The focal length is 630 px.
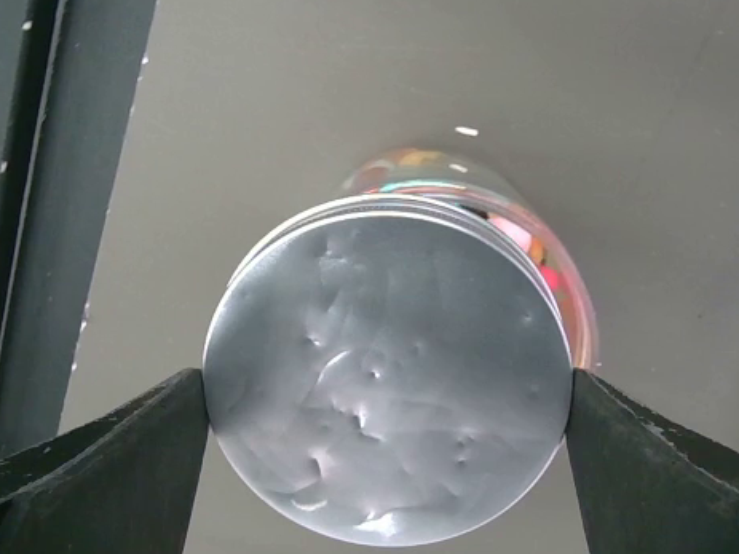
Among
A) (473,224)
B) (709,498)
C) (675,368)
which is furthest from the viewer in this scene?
(675,368)

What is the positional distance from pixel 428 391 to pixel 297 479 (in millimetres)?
38

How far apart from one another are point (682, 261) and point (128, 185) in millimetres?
215

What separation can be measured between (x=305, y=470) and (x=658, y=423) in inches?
3.12

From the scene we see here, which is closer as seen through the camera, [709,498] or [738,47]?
[709,498]

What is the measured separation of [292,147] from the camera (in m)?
0.236

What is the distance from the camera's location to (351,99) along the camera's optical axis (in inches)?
9.00

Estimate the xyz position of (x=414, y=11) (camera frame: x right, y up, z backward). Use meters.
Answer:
(0.016, 0.091, -0.218)

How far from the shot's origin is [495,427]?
0.465ft

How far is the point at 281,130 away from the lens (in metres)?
0.234

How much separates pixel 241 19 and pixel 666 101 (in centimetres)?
15.3

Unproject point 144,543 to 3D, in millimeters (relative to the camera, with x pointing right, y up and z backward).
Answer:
(-39, -46, -108)

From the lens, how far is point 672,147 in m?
0.224

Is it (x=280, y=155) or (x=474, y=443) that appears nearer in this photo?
(x=474, y=443)

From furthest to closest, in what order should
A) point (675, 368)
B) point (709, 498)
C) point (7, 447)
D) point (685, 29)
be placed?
1. point (7, 447)
2. point (675, 368)
3. point (685, 29)
4. point (709, 498)

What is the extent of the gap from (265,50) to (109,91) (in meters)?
0.062

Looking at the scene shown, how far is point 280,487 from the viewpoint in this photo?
0.148 m

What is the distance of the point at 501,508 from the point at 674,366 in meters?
0.140

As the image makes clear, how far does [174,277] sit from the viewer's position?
255mm

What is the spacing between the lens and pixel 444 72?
223mm

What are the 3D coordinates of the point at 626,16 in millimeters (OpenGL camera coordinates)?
(89, 89, -213)

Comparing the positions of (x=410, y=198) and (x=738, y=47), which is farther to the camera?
(x=738, y=47)

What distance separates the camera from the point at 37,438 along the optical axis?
287mm
